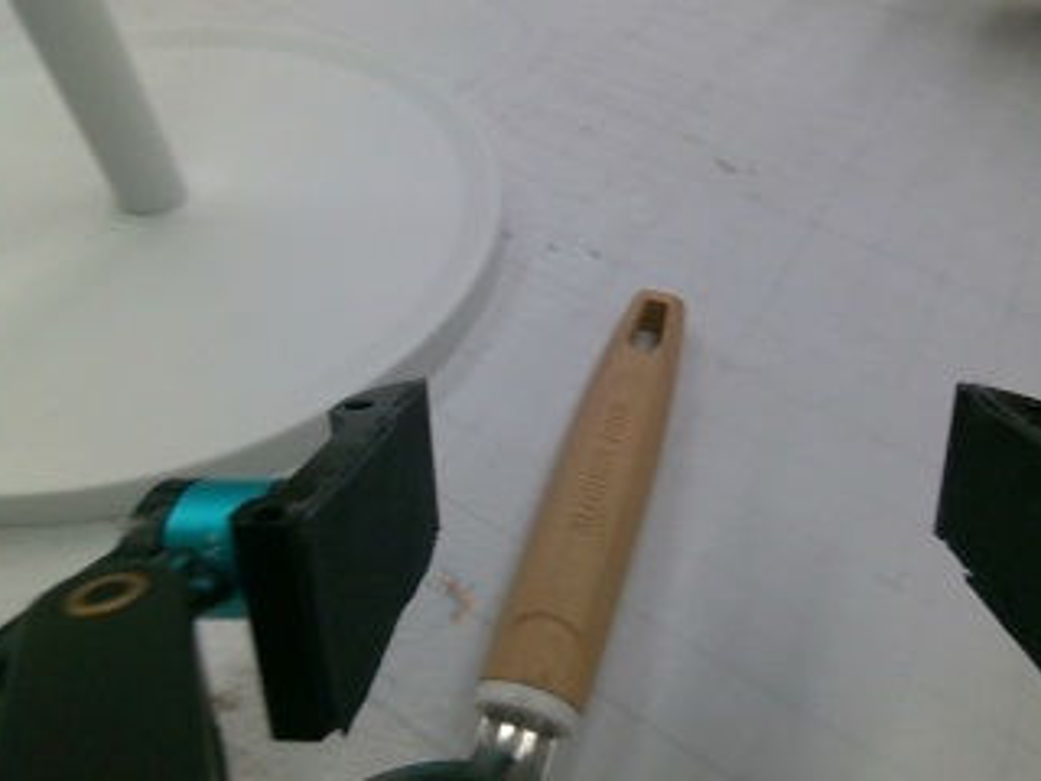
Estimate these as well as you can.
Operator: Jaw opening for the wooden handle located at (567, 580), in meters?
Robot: 0.021m
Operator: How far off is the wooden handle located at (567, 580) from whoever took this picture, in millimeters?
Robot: 143mm
